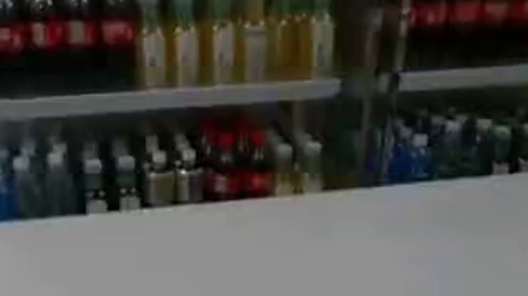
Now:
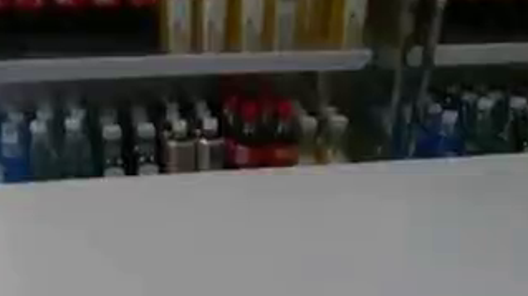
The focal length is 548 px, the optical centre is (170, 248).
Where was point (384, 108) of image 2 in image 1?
[356, 133]
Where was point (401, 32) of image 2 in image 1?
[367, 61]
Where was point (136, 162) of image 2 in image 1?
[118, 194]
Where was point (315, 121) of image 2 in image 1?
[290, 148]
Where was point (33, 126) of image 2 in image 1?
[16, 162]
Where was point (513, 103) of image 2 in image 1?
[480, 125]
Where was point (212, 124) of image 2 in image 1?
[191, 155]
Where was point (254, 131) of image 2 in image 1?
[231, 159]
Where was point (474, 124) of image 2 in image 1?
[443, 146]
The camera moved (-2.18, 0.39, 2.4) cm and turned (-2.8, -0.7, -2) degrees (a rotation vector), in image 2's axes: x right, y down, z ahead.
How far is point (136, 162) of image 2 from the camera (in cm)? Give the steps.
Match in image 1: (118, 194)
Lens distortion: small
Without the rotation = (118, 194) rotated by (2.8, 0.7, 2) degrees = (127, 165)
Shift in x = 127 - 136 = -9 px, too small to triangulate
Estimated depth ~ 122.7 cm
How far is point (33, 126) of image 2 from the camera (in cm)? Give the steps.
Match in image 1: (16, 162)
Lens distortion: small
Without the rotation = (16, 162) rotated by (2.8, 0.7, 2) degrees = (25, 129)
Shift in x = 25 - 33 = -8 px, too small to triangulate
Estimated depth ~ 114.8 cm
